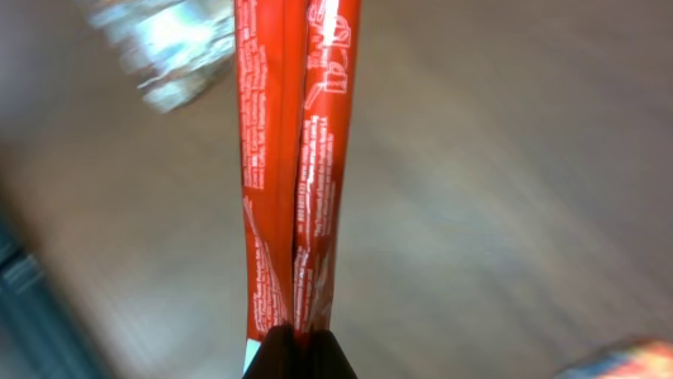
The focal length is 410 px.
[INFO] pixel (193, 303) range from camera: 34.2cm.
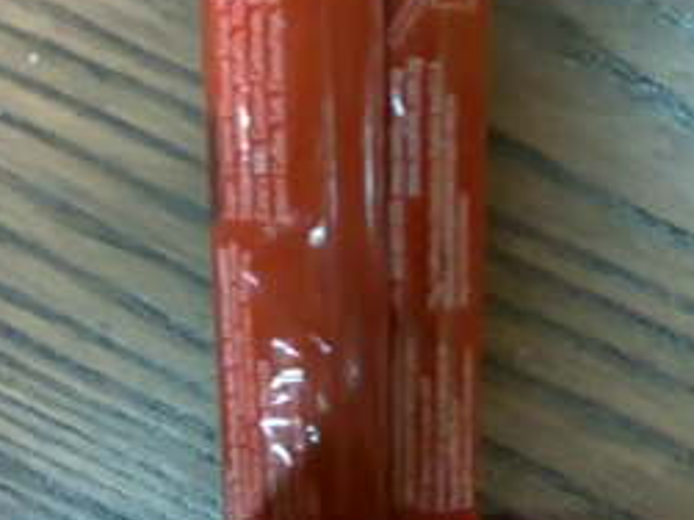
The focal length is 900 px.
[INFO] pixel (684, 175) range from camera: 9.1cm.
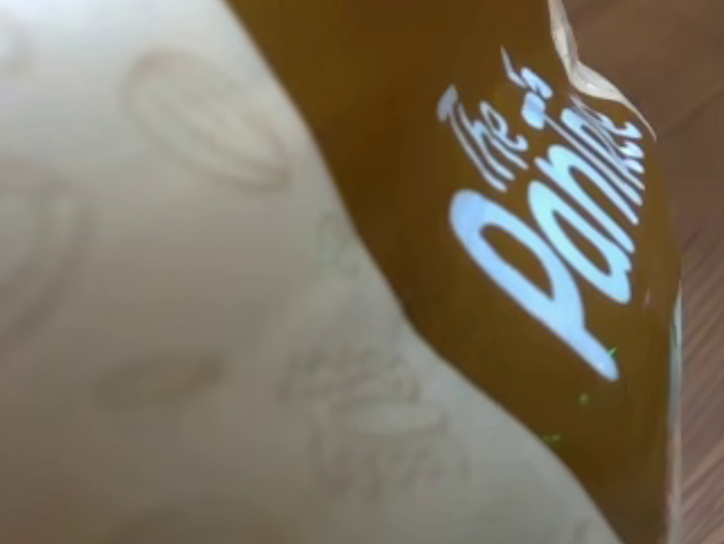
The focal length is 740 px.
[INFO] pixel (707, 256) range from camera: 53.1cm.
